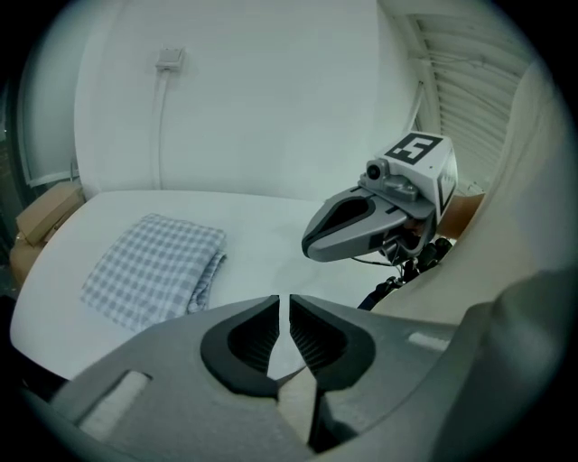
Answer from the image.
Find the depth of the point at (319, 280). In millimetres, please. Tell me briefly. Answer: It's 300 millimeters away.
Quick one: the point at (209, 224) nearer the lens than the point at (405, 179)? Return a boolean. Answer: false
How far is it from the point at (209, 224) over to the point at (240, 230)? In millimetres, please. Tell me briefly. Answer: Roughly 92 millimeters in a straight line.
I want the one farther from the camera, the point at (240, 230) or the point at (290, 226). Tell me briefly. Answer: The point at (290, 226) is further away.
